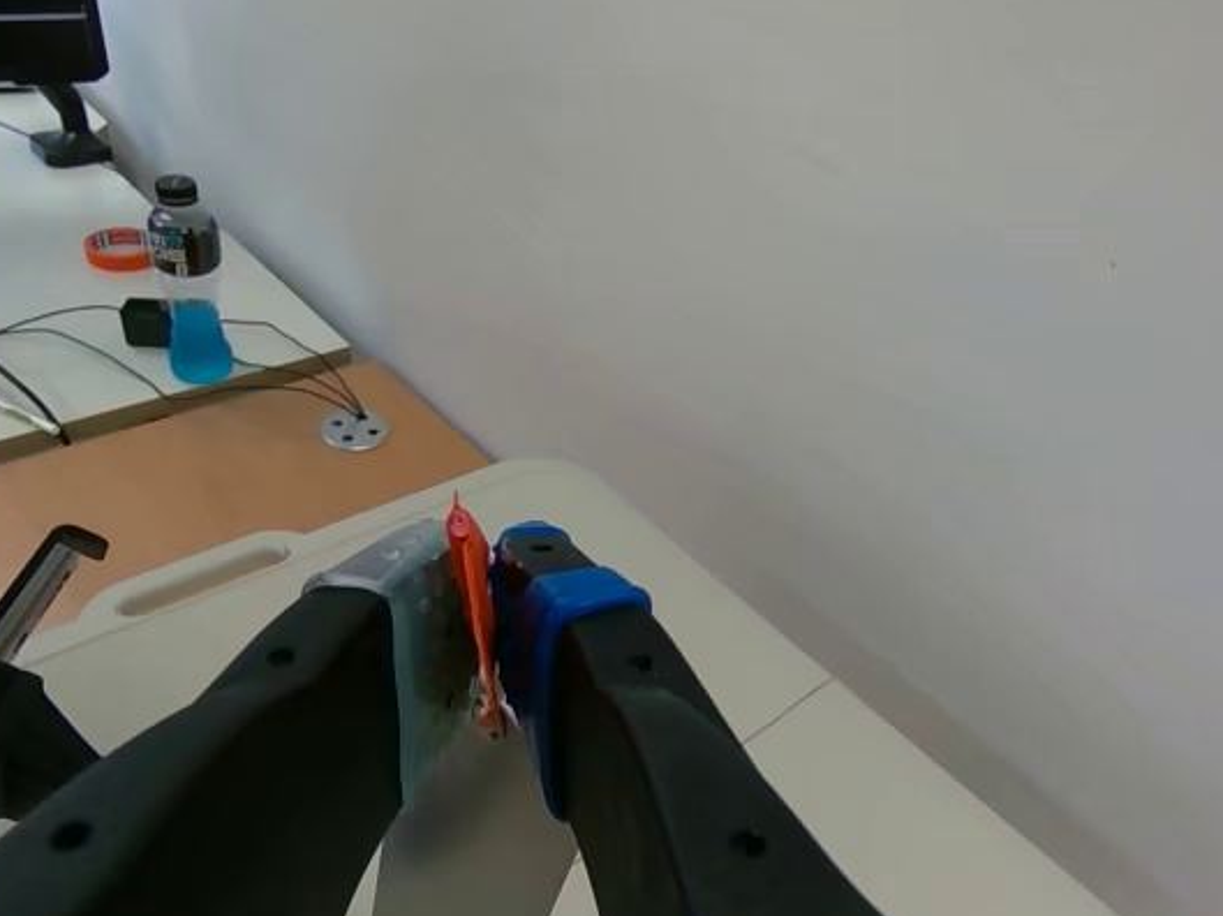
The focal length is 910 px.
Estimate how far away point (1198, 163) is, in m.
0.426
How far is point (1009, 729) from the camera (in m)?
0.617
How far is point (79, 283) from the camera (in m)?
1.119
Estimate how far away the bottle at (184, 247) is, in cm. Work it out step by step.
Physical span ≈ 22.5 cm
Edge pixels: (177, 174), (199, 383)
Apparent span = √((199 − 177)² + (383 − 174)²) = 210 px
Depth = focal length × physical span ÷ apparent span = 910 × 22.5 ÷ 210 = 97.5 cm
